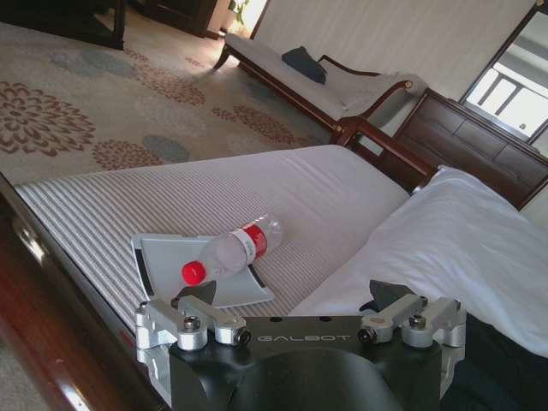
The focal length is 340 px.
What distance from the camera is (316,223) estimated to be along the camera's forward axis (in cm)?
83.1

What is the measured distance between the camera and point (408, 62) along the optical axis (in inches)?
126.59

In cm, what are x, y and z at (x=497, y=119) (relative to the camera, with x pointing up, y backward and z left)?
(79.9, -292.8, -192.7)

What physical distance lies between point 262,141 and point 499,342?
215.1 centimetres

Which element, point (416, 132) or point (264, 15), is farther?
point (264, 15)

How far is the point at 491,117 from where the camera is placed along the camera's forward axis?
9.675 ft

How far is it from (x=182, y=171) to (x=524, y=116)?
10.452 ft

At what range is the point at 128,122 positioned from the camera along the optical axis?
1.721m

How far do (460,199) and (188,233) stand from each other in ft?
2.903

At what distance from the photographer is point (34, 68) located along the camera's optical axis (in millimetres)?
1690

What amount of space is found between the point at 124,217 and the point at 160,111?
1.647 metres

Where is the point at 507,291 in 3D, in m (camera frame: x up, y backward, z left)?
(-0.138, -0.578, -0.398)

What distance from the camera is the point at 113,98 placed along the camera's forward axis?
1845 mm

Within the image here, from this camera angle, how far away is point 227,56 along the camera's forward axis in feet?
11.111

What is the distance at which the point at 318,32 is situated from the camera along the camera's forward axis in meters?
3.580

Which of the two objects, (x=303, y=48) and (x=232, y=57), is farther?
(x=232, y=57)

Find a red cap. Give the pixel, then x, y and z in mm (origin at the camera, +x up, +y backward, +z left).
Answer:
[194, 273], at (-85, -460, 110)

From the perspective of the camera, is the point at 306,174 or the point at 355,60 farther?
the point at 355,60
